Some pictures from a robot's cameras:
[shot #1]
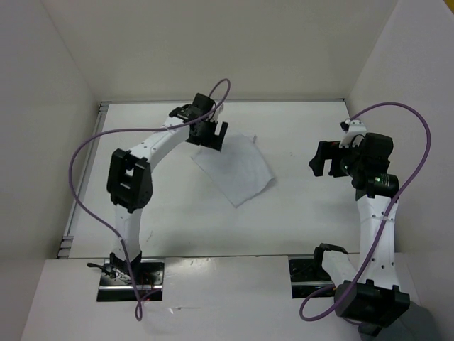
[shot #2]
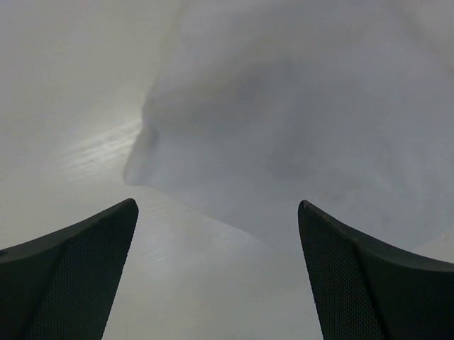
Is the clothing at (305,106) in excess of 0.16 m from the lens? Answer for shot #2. yes
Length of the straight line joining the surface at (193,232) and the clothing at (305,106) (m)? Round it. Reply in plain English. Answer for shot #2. Estimated: 0.16 m.
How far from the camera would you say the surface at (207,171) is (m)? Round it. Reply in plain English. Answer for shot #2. I'd estimate 0.26 m.
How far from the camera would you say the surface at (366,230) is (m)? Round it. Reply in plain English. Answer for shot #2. 0.29 m or so.
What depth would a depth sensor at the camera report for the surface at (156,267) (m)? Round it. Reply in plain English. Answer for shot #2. I'd say 0.29 m.
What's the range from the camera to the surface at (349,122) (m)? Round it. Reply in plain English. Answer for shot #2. The depth is 0.26 m.
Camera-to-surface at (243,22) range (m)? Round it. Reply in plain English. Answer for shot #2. About 0.23 m from the camera.
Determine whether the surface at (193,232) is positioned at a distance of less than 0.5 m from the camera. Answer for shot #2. yes
